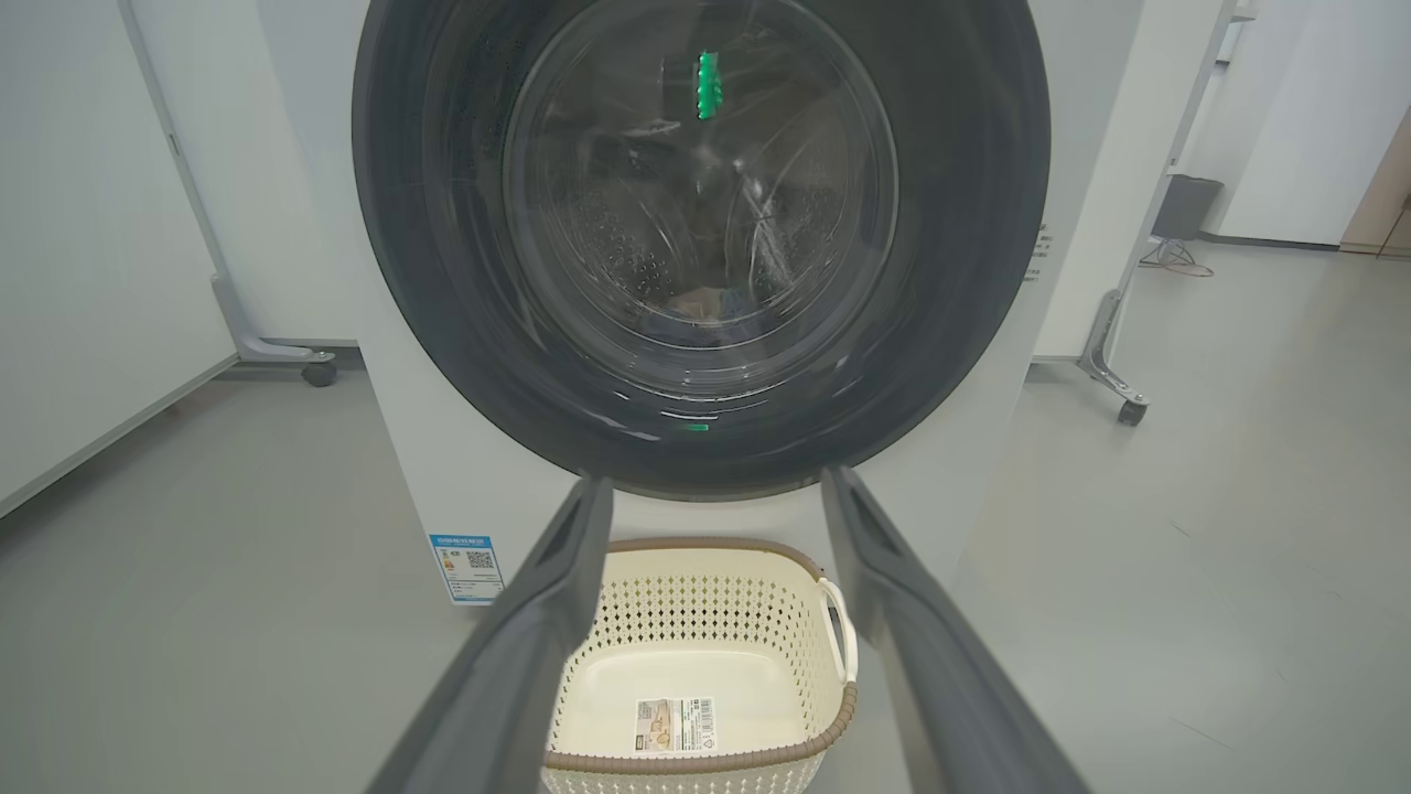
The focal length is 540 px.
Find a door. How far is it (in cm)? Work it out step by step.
Position in the image: (441, 277)
Endpoints: (374, 250), (1026, 250)
Span in the image = 1026 - 374 = 652 px
Actual span ~ 45.1 cm
Depth = focal length * actual span / span in the image = 540 * 45.1 / 652 = 37.4 cm
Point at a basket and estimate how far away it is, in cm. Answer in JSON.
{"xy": [706, 617], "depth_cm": 57.2}
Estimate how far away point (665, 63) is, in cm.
37.6
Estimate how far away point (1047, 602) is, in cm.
66.3
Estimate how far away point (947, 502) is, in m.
0.531
